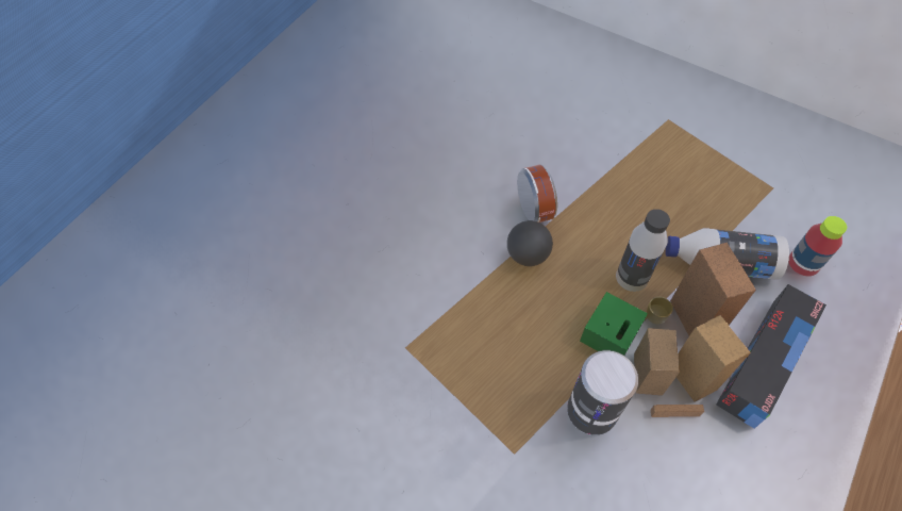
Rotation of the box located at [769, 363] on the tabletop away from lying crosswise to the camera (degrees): 53 deg
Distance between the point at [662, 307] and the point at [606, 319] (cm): 10.6 centimetres
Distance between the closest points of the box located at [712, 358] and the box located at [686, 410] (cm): 0.9 centimetres
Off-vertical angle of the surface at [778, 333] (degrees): 90 deg
